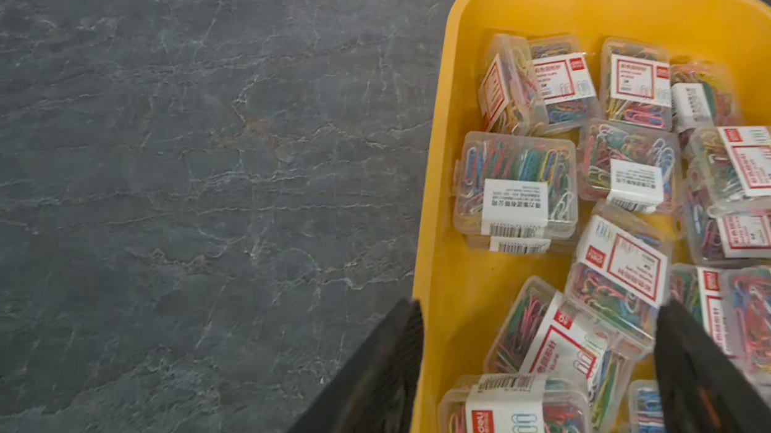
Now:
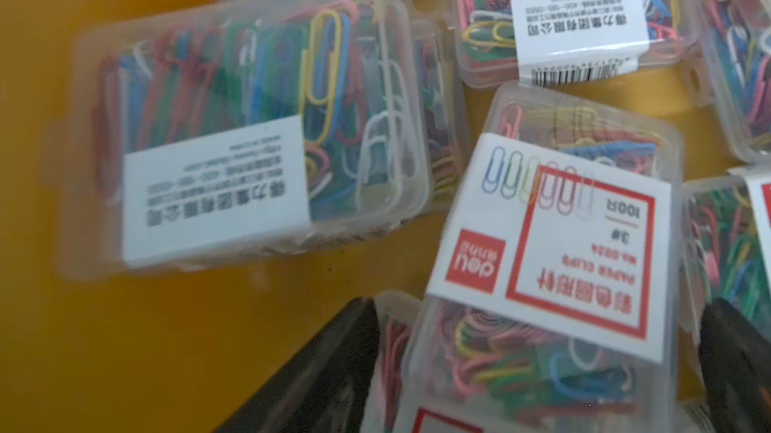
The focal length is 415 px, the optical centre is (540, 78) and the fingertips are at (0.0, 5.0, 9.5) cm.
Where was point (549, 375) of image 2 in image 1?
[618, 305]
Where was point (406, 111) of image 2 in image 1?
[571, 196]
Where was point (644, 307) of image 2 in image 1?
[655, 291]
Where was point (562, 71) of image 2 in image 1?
[625, 201]
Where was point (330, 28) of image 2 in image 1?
[552, 156]
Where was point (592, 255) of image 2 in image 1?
[636, 269]
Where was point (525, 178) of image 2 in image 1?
[612, 235]
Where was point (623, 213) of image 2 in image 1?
[648, 260]
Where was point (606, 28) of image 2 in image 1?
[646, 188]
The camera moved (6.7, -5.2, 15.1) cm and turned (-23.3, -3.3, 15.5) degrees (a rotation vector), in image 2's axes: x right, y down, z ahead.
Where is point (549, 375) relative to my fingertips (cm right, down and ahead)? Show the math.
Same point in image 1: (618, 305)
Lens distortion: small
With the camera's turn undone = (618, 305) rotated by (23.3, 3.3, -15.5) degrees = (664, 92)
Disparity in y = 92 - 375 = -283 px
Pixels from centre = 92 - 78 = 14 px
Depth = (focal length · move down - pixels from centre · move ahead) / disparity = (415 · (-5.2) - 14 · 15.1) / (-283) = (-2158 - 211.4) / (-283) = -2369.4 / (-283) = 8.4 cm
Right of the camera ≈ 0.2 cm
Down from the camera ≈ 5.6 cm
Offset = (right, down, depth) - fingertips = (0.2, 5.6, 8.4) - (0.0, 5.0, 9.5) = (0.2, 0.6, -1.1) cm
Between the fingers? yes
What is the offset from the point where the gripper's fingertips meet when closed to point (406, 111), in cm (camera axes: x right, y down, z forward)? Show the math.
Same point in image 1: (571, 196)
Lens distortion: small
With the camera's turn undone = (571, 196) rotated by (23.3, 3.3, -15.5) degrees = (601, 11)
Disparity in x = 601 - 406 = 195 px
Pixels from centre = 601 - 540 = 61 px
Depth = (focal length · move right - pixels from centre · move ahead) / disparity = (415 · 6.7 - 61 · 15.1) / 195 = (2780.5 - 921.1) / 195 = 1859.4 / 195 = 9.5 cm
Right of the camera = (x - centre x) · depth / focal length = (406 - 540) · 9.5 / 415 = -3.1 cm
Down from the camera = (y - centre y) · depth / focal length = (111 - 78) · 9.5 / 415 = 0.8 cm
Offset = (right, down, depth) - fingertips = (-3.1, 0.8, 9.5) - (0.0, 5.0, 9.5) = (-3.1, -4.2, 0.0) cm
Between the fingers? no
